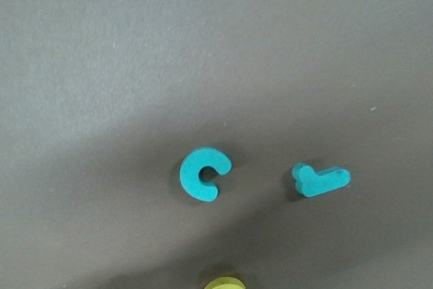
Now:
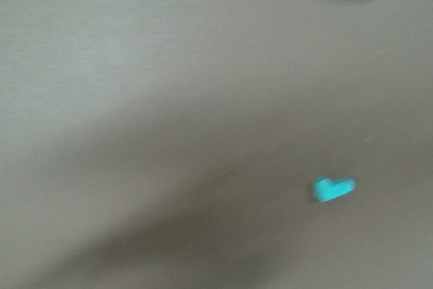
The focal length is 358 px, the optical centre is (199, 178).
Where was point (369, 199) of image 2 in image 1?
[374, 200]
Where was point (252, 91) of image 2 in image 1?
[193, 37]
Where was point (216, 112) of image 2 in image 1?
[141, 67]
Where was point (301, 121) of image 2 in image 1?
[269, 82]
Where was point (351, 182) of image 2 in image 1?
[345, 173]
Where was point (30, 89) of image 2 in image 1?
out of view
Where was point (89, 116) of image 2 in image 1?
out of view
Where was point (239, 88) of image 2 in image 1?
[174, 32]
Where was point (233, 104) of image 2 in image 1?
[166, 55]
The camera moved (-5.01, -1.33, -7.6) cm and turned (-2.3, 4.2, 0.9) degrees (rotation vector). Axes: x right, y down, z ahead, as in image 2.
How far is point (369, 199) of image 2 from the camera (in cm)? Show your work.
In image 1: (374, 200)
Lens distortion: small
Without the rotation = (374, 200) rotated by (2.3, -4.2, -0.9) degrees = (343, 183)
Shift in x = 343 - 369 = -26 px
Pixels from centre = 343 - 199 = 144 px
Depth = (focal length · move right - pixels from centre · move ahead) / shift = (358 · (-5.01) - 144 · (-7.6)) / (-26) = (-1793.58 - (-1094.4)) / (-26) = -699.18 / (-26) = 26.9 cm
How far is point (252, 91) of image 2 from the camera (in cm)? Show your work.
In image 1: (193, 37)
Lens distortion: small
Without the rotation = (193, 37) rotated by (2.3, -4.2, -0.9) degrees = (164, 20)
Shift in x = 164 - 252 = -88 px
Pixels from centre = 164 - 199 = -35 px
Depth = (focal length · move right - pixels from centre · move ahead) / shift = (358 · (-5.01) - (-35) · (-7.6)) / (-88) = (-1793.58 - 266) / (-88) = -2059.58 / (-88) = 23.4 cm
